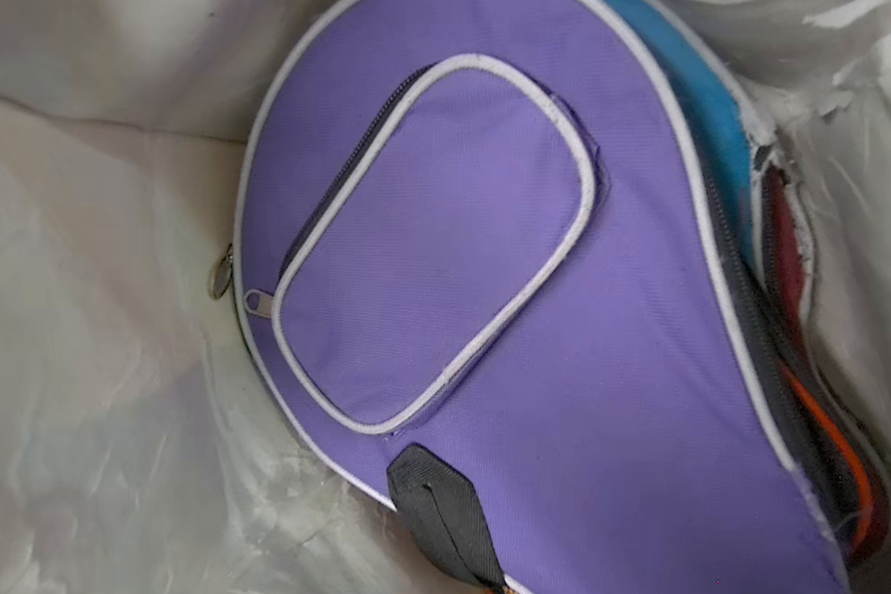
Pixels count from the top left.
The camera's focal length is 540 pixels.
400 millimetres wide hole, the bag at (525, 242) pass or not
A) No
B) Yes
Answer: B)
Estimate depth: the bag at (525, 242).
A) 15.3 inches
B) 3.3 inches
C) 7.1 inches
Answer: C)
